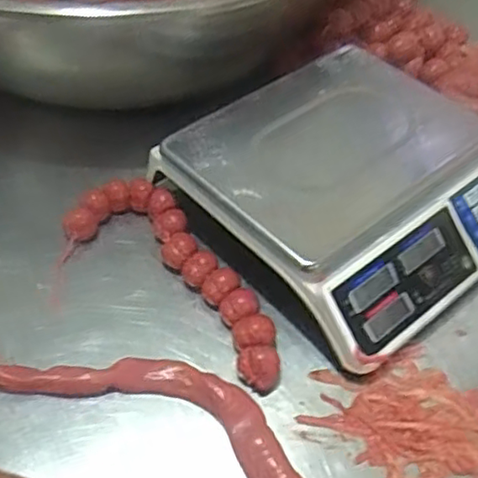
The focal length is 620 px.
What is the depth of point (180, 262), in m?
0.651
